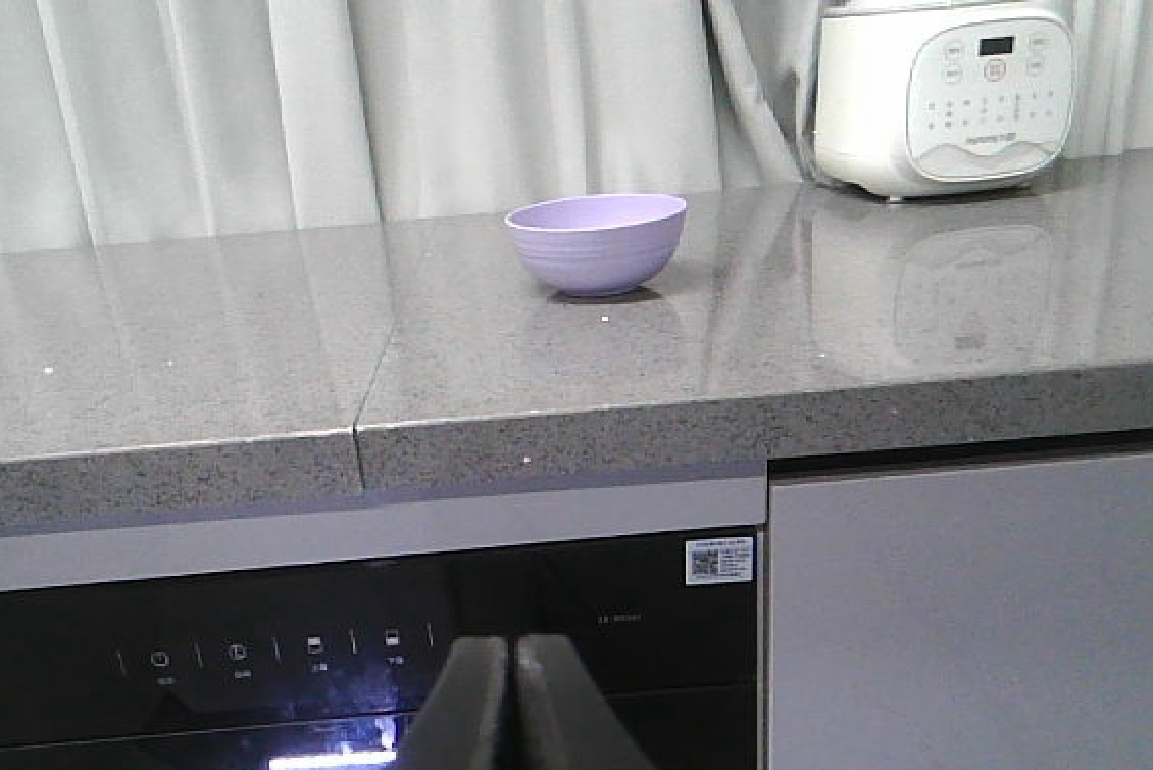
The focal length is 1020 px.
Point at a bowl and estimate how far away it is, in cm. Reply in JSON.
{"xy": [594, 242], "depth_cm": 69.3}
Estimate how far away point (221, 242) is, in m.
1.10
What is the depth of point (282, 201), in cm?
113.6
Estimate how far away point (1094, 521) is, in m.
0.58
